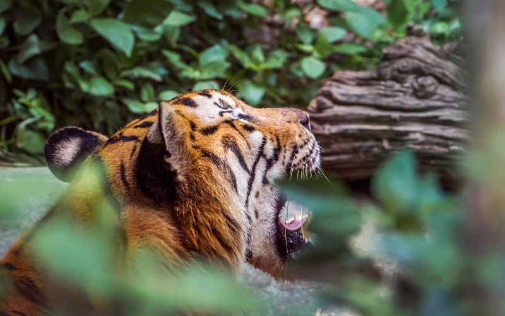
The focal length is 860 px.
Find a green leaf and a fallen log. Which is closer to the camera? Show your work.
Green leaf: pixel (396, 182), depth ≈ 71.5 cm
Fallen log: pixel (395, 110), depth ≈ 204.3 cm
Comparison: 71.5 < 204.3
Closer to the camera: green leaf
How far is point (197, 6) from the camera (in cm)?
251.5
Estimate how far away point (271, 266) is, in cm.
126.3
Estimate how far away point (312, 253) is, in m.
0.692
